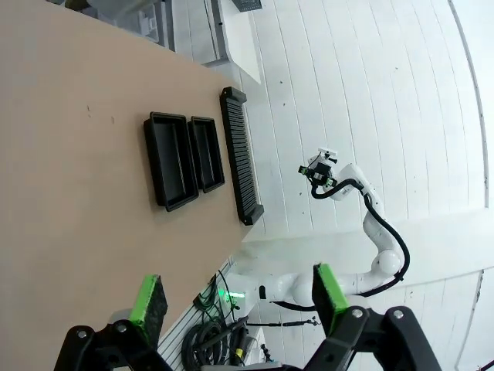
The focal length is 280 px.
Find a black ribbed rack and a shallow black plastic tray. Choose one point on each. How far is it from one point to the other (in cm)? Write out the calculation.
Black ribbed rack: at (232, 98), depth ~ 93.2 cm
Shallow black plastic tray: at (165, 129), depth ~ 57.2 cm
Offset in the image plane ~ 22.4 cm
Depth offset = 93.2 - 57.2 = 36.0 cm
Distance = sqrt(offset in the image plane**2 + depth offset**2) = sqrt(22.4**2 + 36.0**2) = 42.4 cm
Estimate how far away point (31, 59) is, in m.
0.255
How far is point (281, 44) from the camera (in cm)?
196.7
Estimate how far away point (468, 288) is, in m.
1.794
